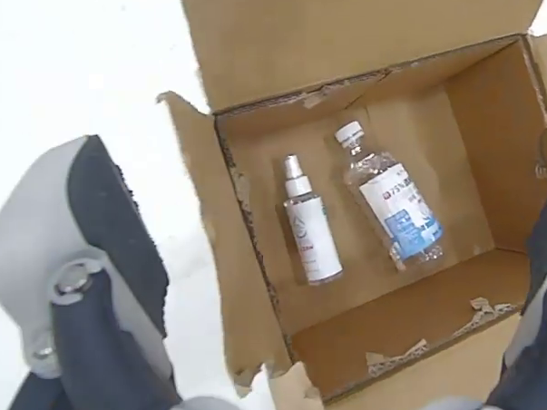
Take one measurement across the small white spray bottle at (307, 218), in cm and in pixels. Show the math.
Actual span ≈ 13.7 cm
Edge pixels: (289, 155), (326, 280)
Span in pixels = √((326 - 289)² + (280 - 155)²) = 130 px
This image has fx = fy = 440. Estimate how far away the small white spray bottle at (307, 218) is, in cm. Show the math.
Distance from the camera = focal length × actual span / span in pixels = 440 × 13.7 / 130 = 46.4 cm
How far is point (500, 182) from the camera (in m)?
0.504
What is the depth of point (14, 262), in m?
0.082
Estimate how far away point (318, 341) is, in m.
0.421
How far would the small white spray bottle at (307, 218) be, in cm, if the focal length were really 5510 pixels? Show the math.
Distance from the camera = focal length × actual span / span in pixels = 5510 × 13.7 / 130 = 580.7 cm
